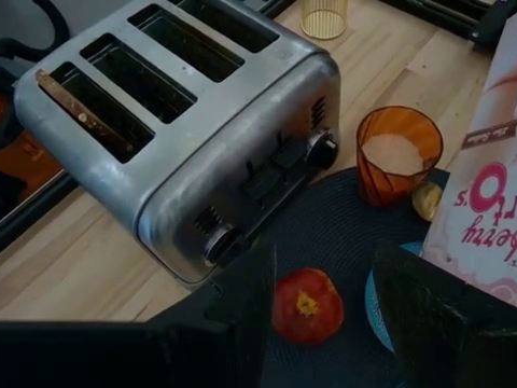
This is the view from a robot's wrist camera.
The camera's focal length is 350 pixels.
Which is closer to the gripper's fingertips, the brown strip seen at (83,108) or the red apple seen at (307,305)?
the red apple
